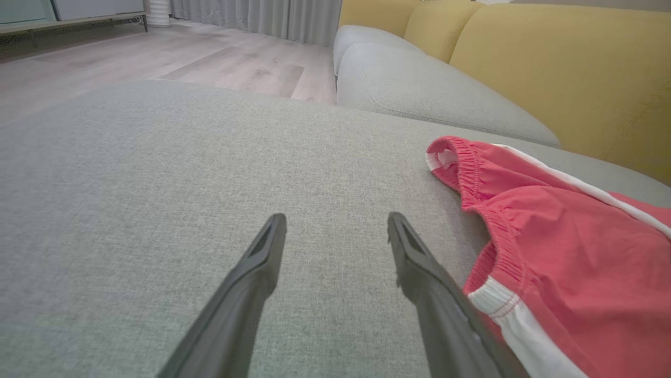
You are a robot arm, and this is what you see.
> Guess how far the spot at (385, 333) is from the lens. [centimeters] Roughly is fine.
14cm
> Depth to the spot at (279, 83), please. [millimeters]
1658mm
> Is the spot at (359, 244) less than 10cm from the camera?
no
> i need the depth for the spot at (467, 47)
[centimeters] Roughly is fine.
128cm
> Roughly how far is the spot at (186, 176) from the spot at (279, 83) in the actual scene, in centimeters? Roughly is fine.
166cm
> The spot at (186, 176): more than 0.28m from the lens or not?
no
